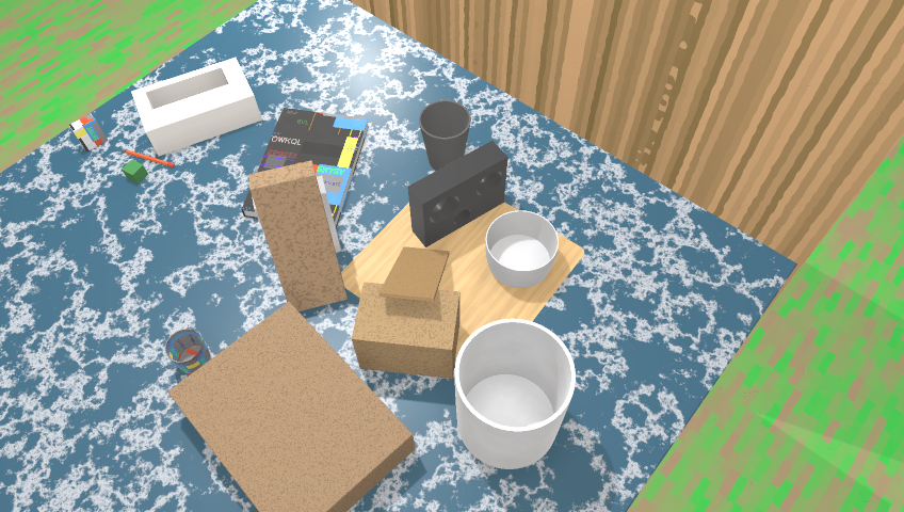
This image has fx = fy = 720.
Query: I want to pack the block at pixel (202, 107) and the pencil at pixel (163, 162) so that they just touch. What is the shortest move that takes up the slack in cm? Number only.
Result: 0.8
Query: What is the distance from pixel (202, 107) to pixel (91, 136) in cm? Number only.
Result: 19.6
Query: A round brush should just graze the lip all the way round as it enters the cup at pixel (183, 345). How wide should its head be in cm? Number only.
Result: 4.8
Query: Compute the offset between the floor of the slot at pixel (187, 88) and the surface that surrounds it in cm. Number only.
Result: 3.9
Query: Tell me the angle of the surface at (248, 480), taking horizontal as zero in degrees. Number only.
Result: 0
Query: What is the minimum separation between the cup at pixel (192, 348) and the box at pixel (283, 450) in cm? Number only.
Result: 2.4
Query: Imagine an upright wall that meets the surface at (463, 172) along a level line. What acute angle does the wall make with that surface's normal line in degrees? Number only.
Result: 0
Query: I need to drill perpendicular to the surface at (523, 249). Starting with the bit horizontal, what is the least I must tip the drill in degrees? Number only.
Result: 90
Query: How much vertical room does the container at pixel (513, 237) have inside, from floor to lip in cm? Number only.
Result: 5.5
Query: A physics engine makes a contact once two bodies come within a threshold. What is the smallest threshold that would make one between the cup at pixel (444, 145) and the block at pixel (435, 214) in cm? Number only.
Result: 4.7
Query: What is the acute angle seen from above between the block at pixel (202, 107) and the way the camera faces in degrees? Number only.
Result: 64
